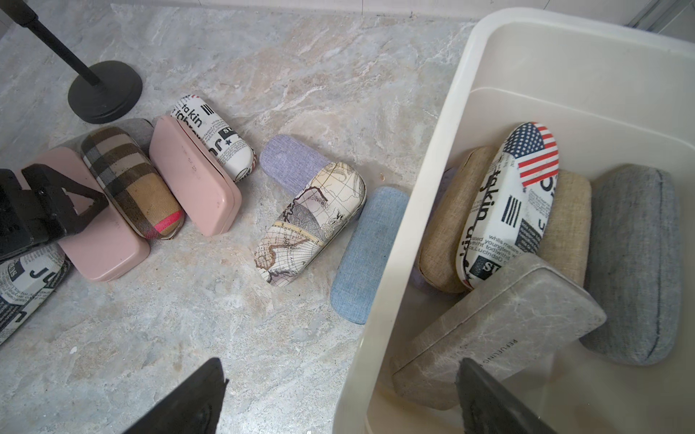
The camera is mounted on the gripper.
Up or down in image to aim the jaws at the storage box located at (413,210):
Up
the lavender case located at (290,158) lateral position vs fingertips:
2.5 inches to the left
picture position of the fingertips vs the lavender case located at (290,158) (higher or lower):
Lower
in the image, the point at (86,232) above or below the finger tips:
Above
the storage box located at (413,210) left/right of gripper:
Right
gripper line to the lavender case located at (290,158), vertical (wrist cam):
0.9 inches up
